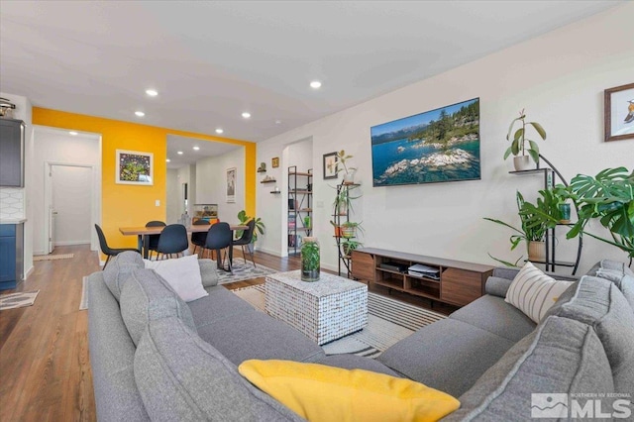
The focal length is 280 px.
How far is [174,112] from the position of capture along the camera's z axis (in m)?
4.65

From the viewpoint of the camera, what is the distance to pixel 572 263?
7.79 ft

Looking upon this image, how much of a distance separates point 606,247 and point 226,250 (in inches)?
236

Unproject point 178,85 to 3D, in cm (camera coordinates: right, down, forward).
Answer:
(-177, -160, 361)

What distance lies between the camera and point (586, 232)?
91.1 inches

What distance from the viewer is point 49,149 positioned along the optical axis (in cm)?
636

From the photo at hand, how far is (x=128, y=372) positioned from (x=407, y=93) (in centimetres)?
391

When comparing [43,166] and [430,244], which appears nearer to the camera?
[430,244]

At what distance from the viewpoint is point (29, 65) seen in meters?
3.15

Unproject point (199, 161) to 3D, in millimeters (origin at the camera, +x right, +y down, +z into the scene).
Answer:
(-4014, -1677, 9664)

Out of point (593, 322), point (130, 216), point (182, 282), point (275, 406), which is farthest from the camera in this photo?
point (130, 216)

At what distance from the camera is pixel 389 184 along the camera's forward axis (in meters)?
3.75

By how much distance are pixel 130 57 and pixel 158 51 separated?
39 cm

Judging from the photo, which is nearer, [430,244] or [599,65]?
[599,65]

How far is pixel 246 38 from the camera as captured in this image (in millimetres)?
2609

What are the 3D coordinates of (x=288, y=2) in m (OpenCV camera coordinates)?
(-0.22, -1.60, 2.16)

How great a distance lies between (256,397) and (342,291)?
176 cm

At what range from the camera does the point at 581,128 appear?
2.40 metres

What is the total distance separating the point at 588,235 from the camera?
7.06ft

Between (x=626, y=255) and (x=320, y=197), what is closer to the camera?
(x=626, y=255)

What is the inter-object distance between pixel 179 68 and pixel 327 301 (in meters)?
2.98

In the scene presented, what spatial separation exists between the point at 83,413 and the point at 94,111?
479 cm

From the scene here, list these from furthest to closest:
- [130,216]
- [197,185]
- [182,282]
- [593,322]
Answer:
[197,185] → [130,216] → [182,282] → [593,322]
